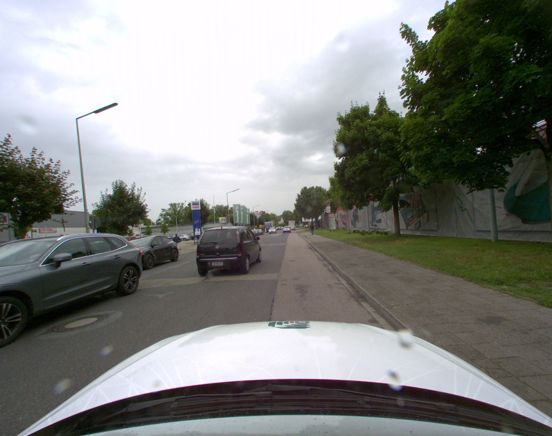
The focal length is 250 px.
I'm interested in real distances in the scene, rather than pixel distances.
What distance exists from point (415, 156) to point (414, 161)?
352 mm

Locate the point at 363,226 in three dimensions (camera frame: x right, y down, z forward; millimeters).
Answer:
(10874, 1068, 30977)

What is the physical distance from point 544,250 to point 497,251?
3.43 feet

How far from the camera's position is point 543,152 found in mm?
6406

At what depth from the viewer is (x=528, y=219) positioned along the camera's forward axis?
360 inches

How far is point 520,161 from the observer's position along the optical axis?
9.37 meters

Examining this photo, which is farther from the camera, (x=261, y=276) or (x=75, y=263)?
(x=261, y=276)

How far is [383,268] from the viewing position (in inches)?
286

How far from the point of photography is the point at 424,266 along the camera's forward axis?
680 cm

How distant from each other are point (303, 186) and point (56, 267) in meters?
58.5

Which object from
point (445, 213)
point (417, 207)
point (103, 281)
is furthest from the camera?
point (417, 207)

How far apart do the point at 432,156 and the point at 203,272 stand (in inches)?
325

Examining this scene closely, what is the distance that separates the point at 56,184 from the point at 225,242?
12027mm

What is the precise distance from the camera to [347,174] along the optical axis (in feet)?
50.3

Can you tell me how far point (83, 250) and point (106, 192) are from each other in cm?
1953

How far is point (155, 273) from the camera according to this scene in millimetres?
10223

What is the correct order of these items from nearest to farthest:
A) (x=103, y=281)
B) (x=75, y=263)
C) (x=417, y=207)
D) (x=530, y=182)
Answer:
(x=75, y=263)
(x=103, y=281)
(x=530, y=182)
(x=417, y=207)

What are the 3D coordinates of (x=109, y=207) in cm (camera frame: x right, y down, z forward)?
(-1394, -85, 2199)

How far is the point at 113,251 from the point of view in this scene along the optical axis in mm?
6351

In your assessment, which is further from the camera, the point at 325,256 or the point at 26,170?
the point at 26,170

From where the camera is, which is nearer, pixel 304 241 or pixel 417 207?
pixel 417 207

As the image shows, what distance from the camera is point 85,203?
47.6 ft

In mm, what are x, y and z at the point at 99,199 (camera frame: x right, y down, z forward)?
(-14694, -1536, 22008)
